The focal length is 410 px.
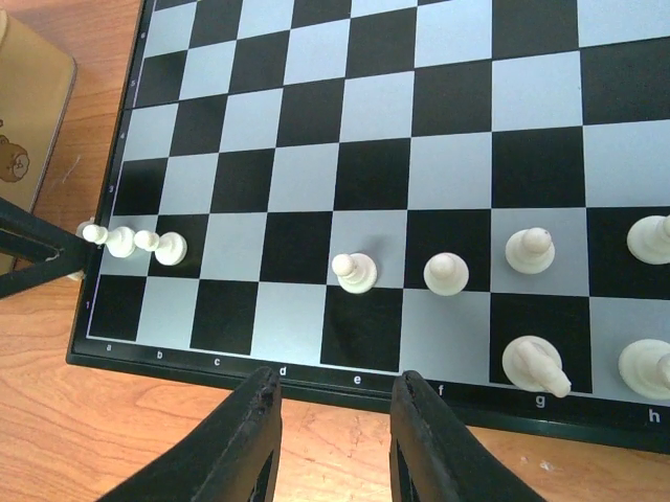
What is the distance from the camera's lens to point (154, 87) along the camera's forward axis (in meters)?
0.230

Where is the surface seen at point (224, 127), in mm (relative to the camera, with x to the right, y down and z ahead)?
(-55, -62, 206)

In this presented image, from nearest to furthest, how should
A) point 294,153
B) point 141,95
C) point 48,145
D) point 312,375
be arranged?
point 312,375 → point 294,153 → point 141,95 → point 48,145

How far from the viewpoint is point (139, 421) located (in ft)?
0.670

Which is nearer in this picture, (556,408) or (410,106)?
(556,408)

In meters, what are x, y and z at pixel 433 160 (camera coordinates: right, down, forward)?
(0.040, -0.036, 0.166)

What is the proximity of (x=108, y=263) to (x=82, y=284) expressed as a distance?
2.0cm

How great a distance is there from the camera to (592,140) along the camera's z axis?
0.485 feet

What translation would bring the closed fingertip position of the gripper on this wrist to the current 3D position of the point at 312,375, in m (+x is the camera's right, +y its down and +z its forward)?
(-0.010, 0.018, 0.068)

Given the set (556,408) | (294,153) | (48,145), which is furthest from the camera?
(48,145)

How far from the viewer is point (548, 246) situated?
0.414 ft

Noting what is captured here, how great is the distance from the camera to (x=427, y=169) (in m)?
0.166

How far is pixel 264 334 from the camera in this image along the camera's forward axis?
174 millimetres

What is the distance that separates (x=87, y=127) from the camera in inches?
10.46

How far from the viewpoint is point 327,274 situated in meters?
0.170

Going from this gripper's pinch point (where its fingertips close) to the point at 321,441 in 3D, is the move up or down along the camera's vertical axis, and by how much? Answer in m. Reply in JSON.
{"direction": "down", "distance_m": 0.049}

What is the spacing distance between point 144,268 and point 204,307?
43 mm

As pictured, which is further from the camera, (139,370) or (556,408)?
(139,370)

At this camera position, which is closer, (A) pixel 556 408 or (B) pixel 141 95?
(A) pixel 556 408

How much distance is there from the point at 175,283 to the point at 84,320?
5.9 centimetres

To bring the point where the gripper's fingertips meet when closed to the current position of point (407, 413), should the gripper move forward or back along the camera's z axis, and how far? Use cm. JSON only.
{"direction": "back", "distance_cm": 1.7}

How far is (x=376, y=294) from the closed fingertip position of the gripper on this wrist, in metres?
0.069

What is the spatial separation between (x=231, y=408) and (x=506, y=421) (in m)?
0.107

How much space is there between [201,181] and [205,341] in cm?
7.8

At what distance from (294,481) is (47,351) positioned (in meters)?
0.166

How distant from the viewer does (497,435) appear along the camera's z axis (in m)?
0.152

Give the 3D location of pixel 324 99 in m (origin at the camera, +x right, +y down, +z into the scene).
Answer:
(-0.005, -0.069, 0.190)
